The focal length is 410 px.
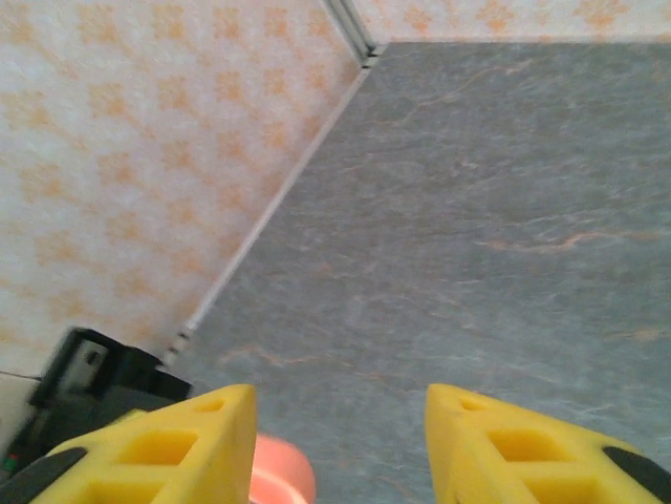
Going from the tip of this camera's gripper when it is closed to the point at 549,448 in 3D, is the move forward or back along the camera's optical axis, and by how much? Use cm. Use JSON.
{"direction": "back", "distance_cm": 2.6}

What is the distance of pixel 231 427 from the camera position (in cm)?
7.2

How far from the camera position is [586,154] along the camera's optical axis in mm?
470

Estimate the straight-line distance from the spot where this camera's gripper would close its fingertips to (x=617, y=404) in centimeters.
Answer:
36.8

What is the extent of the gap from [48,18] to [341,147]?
16.83 inches

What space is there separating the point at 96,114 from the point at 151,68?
0.338 ft

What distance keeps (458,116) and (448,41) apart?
0.178 metres

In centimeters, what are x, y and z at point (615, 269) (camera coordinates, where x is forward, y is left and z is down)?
(40.1, -27.2, 2.0)

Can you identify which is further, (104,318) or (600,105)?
(104,318)

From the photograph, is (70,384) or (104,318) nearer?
(70,384)

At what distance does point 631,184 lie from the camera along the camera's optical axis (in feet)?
1.408

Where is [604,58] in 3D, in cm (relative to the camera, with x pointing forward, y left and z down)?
(51.5, -33.6, -24.1)

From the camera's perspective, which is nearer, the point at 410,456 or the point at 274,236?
the point at 410,456

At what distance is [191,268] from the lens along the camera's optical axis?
0.748 m

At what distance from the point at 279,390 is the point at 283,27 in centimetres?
59.7

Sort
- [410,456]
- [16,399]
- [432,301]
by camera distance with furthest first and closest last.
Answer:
[432,301] → [410,456] → [16,399]

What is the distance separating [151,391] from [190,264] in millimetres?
570

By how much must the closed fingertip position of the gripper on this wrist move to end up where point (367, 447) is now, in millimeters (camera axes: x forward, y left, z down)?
(354, -30, 183)

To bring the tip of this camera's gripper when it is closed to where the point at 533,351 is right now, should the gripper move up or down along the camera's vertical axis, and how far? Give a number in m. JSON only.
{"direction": "down", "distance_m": 0.067}

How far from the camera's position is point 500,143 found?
0.538 metres

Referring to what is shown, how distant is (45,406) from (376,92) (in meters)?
0.675

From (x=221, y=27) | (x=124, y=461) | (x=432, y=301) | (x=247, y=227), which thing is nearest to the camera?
(x=124, y=461)

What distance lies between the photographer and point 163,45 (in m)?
0.594

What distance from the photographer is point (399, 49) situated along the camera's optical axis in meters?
0.744

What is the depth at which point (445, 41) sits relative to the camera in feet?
2.263

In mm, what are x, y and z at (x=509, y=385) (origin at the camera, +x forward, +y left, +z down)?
(403, -167, 136)

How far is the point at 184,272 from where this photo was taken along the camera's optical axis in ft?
2.429
